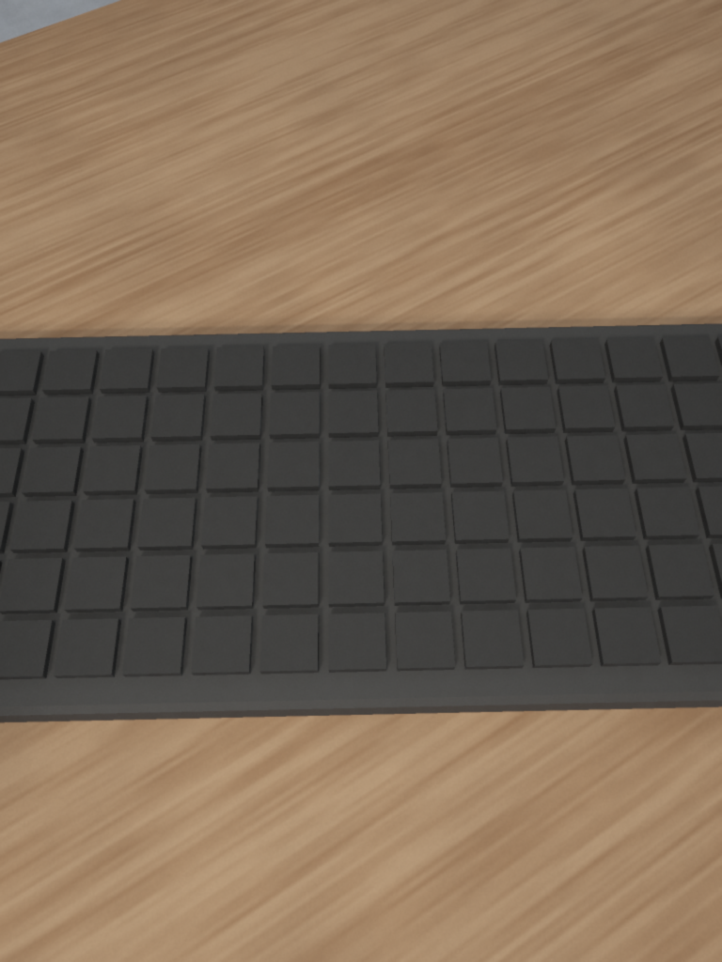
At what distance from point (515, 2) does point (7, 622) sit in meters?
0.362

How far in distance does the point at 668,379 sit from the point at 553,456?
53 millimetres

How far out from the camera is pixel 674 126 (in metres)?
0.341

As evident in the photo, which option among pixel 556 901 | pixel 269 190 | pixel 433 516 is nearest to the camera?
pixel 556 901

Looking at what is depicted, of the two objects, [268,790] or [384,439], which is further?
[384,439]

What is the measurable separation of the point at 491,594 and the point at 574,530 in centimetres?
3.5

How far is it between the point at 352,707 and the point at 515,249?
19.0 centimetres

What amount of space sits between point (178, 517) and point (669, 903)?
17.2cm

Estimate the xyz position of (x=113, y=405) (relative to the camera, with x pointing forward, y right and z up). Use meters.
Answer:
(0.257, -0.081, 0.025)

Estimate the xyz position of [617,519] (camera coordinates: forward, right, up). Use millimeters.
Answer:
(237, 77, -12)

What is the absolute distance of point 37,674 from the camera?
0.217 metres

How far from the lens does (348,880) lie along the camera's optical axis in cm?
20.8

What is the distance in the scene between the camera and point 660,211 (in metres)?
0.318

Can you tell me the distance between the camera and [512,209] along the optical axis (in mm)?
319

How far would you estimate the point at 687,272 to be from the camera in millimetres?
303

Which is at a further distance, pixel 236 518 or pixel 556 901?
pixel 236 518

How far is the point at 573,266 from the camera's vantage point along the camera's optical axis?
30.5cm

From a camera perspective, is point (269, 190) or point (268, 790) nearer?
point (268, 790)

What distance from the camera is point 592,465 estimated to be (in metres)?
0.245

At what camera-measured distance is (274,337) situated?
0.896 ft

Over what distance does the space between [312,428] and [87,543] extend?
77 millimetres

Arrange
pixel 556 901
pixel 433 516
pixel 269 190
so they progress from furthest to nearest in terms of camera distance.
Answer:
1. pixel 269 190
2. pixel 433 516
3. pixel 556 901

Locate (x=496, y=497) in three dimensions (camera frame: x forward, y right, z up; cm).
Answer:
(24.1, 4.2, -0.5)
